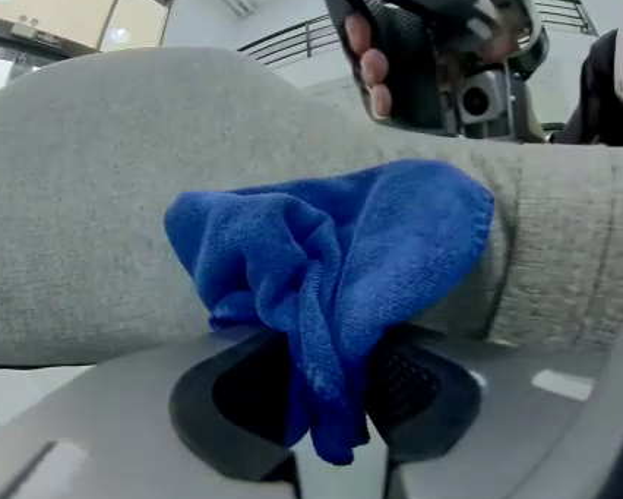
is point [180, 37] nearer to camera compared to point [259, 31]
True or false?
True.
distance camera point [256, 27]
2.81 m.
Is the gap between the camera and point [326, 87] smaller than 1 m? True or false?
False.
